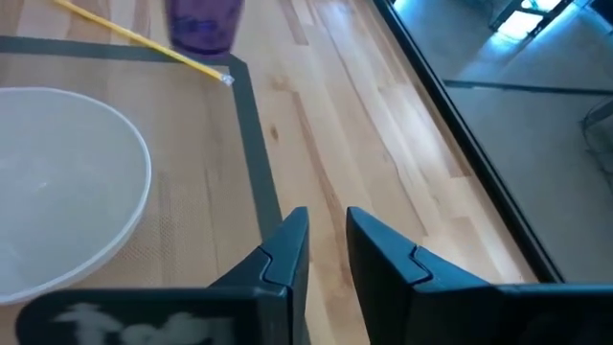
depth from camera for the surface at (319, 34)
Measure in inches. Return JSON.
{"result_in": 19.5}
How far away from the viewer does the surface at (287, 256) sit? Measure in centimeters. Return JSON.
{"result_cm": 7.0}
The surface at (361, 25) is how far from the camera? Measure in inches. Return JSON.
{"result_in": 21.7}
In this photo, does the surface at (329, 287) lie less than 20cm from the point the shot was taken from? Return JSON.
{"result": false}
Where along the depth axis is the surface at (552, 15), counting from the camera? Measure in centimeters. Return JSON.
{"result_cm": 297.1}
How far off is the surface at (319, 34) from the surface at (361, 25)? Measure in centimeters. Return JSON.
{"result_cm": 10.3}
